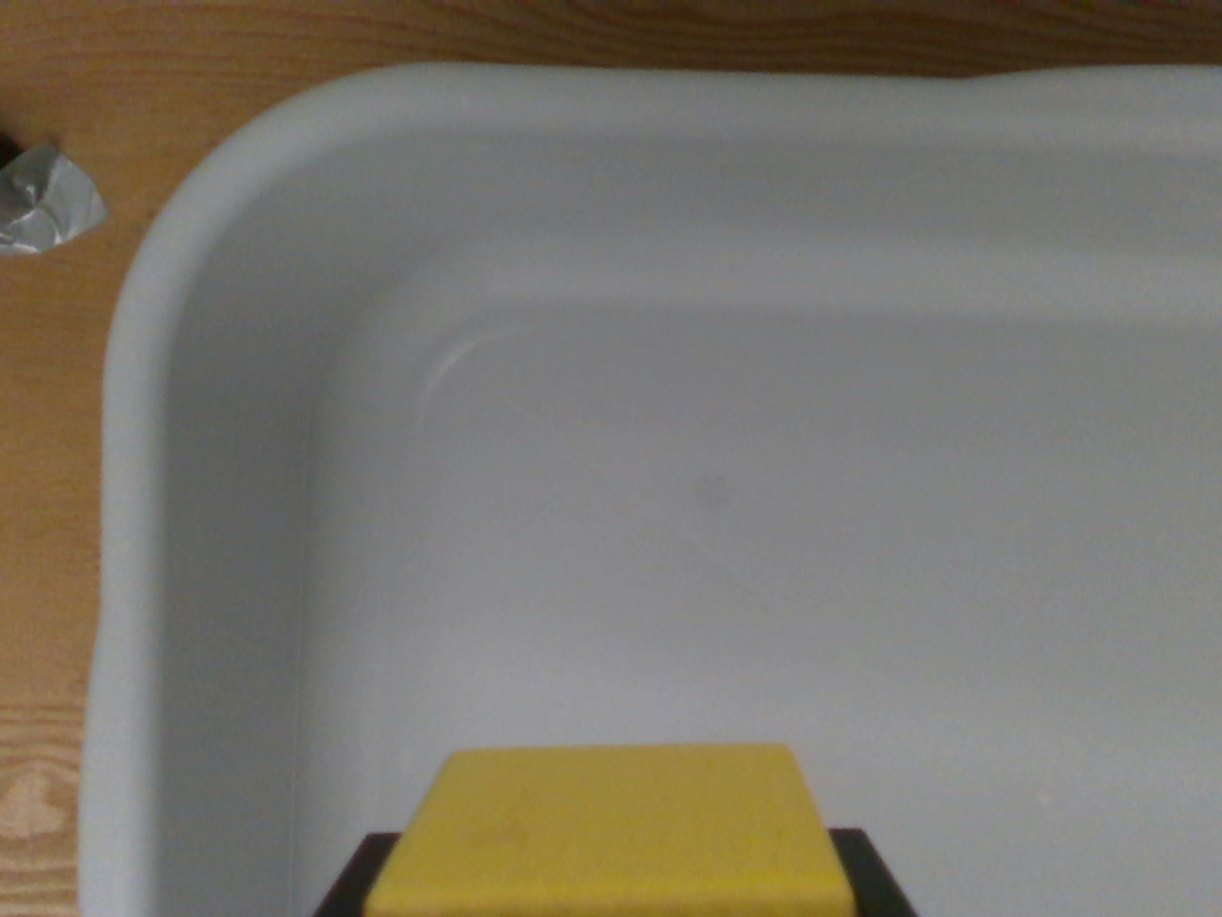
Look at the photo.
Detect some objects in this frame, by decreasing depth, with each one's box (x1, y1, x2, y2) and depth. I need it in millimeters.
- silver foil wrapper: [0, 143, 109, 254]; 437 mm
- white plastic bin: [80, 67, 1222, 917]; 426 mm

